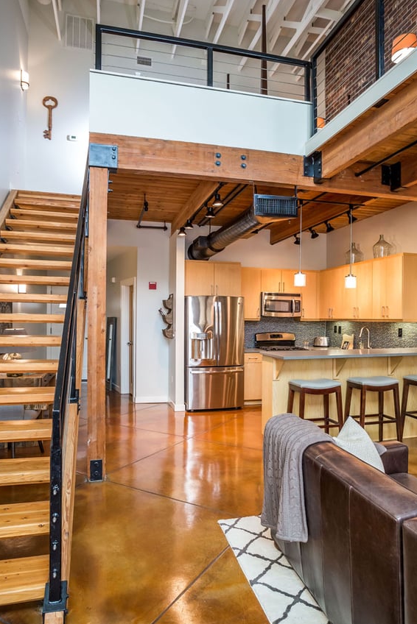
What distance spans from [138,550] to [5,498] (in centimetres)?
136

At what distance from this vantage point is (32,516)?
2241 mm

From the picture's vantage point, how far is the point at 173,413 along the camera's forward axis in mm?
6354

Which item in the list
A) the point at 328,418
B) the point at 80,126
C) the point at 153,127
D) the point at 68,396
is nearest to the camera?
the point at 68,396

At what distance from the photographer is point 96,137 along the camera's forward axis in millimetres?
3671

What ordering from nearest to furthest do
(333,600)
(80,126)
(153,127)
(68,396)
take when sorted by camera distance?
(333,600)
(68,396)
(153,127)
(80,126)

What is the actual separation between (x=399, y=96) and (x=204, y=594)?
11.0ft

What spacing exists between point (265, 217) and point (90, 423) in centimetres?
260

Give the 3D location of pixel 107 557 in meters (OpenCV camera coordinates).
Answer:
(-0.61, 1.48, 2.49)

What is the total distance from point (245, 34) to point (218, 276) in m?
4.23

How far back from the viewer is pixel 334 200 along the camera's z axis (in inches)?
216

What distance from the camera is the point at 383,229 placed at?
6333 mm

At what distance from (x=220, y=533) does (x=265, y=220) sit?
9.77 feet

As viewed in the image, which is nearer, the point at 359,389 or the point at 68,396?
the point at 68,396

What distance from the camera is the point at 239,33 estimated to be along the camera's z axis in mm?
7240

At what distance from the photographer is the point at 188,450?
14.8 ft

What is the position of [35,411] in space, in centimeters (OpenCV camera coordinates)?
(-182, 105, 440)

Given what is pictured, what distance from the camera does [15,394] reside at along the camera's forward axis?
2.88 m

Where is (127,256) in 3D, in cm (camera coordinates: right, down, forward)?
(-150, -103, 778)

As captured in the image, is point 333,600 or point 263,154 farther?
point 263,154

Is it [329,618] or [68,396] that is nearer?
[329,618]

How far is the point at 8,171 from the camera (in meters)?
5.72

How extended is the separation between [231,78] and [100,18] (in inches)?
98.0
